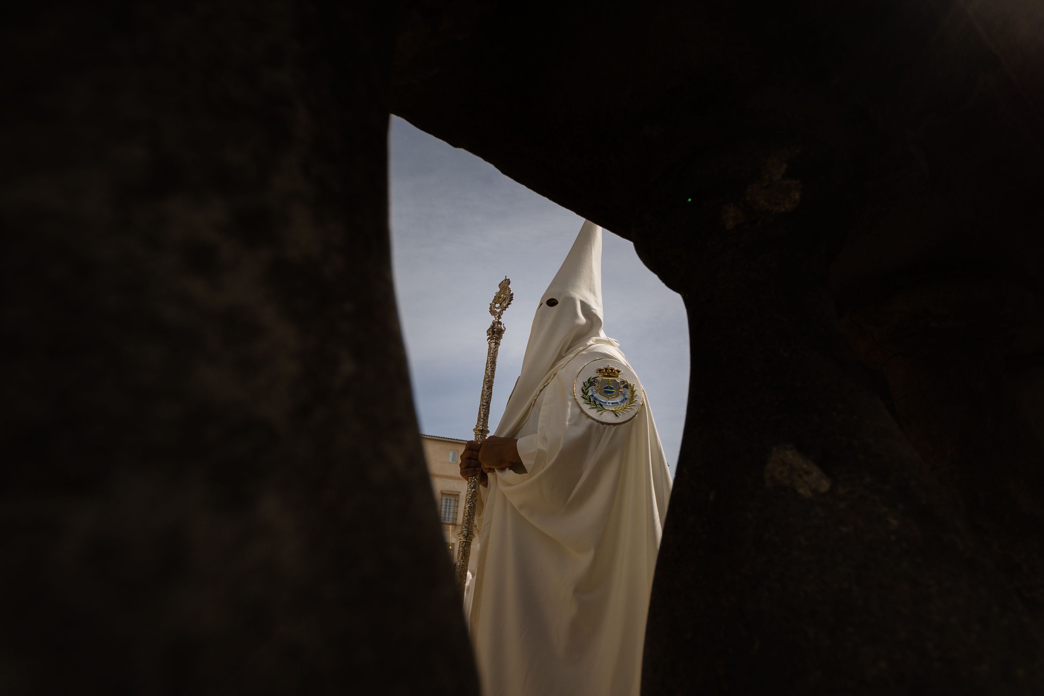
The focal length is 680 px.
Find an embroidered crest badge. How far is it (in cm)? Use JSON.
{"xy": [607, 391], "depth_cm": 208.2}
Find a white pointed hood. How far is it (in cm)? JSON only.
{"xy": [561, 325], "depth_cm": 242.4}
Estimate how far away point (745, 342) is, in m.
0.80
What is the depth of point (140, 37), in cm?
56.3
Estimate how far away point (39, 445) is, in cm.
52.2
